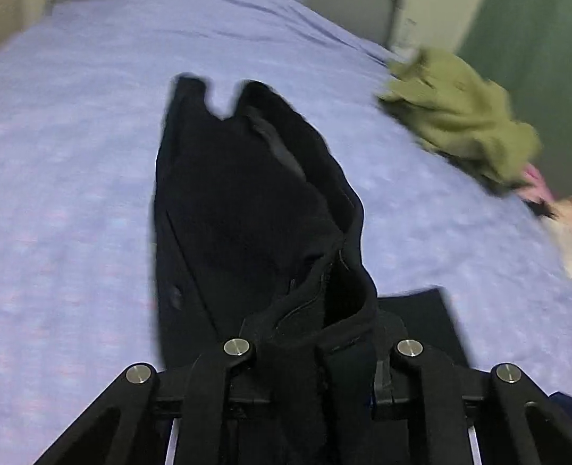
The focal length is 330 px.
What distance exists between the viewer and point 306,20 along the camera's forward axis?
1088 millimetres

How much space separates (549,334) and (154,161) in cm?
75.2

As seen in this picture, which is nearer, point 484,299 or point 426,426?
point 426,426

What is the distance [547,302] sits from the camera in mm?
485

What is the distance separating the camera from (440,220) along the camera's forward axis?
562 millimetres

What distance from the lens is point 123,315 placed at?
1.087 feet

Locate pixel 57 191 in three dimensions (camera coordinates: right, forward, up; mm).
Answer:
(-344, 401, 51)

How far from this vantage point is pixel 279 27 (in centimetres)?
102.6

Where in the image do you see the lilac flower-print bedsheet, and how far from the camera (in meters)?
(61, 172), 0.424 meters

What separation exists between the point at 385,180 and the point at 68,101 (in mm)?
676

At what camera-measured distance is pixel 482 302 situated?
1.505 feet

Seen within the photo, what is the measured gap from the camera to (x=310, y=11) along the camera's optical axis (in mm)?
1112

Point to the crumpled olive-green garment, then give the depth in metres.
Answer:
(465, 113), 0.711 metres

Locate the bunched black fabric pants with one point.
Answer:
(253, 214)

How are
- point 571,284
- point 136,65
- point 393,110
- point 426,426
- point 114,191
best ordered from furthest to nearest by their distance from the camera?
1. point 393,110
2. point 136,65
3. point 571,284
4. point 114,191
5. point 426,426

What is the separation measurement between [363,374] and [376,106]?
884mm

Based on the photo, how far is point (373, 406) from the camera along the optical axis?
0.07 m

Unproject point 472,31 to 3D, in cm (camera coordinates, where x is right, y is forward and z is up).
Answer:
(117.5, 156.3, 128.3)

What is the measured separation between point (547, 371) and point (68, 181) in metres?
0.82

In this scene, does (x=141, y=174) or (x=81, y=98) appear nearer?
(x=141, y=174)
